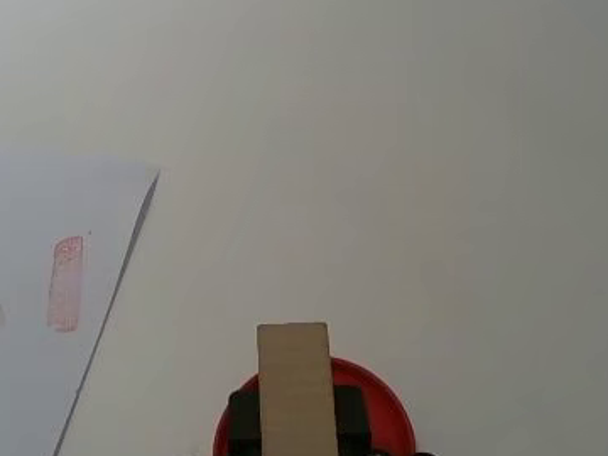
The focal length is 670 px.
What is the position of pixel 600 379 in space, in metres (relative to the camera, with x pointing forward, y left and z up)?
(0.225, -0.099, -0.051)

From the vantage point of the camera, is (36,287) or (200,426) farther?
(36,287)

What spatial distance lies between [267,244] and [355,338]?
5.3 cm

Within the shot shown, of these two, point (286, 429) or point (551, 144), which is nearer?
point (286, 429)

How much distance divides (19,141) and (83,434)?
15.0 cm

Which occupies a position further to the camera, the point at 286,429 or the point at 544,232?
the point at 544,232

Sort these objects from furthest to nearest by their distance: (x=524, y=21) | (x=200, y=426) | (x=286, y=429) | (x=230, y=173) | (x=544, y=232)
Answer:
(x=524, y=21)
(x=230, y=173)
(x=544, y=232)
(x=200, y=426)
(x=286, y=429)

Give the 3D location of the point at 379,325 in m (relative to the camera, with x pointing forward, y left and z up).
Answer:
(0.242, -0.027, -0.035)

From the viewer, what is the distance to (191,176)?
28.7cm

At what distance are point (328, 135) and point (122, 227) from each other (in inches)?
3.81

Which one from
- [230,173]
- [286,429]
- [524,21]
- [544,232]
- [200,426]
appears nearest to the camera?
[286,429]

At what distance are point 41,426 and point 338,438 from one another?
5.01 inches

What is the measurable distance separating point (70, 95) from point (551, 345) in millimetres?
242

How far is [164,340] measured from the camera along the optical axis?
24.4 cm

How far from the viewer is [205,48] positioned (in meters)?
0.331

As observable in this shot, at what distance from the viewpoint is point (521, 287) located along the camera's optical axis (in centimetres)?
24.7

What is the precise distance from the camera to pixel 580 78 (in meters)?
0.300

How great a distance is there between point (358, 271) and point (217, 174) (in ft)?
0.253

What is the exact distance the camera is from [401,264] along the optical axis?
256mm

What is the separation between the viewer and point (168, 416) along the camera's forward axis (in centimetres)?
22.7

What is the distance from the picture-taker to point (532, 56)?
1.016ft

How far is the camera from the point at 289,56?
1.058 ft

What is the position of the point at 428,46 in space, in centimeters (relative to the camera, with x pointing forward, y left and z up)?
(31.8, -5.8, 8.6)
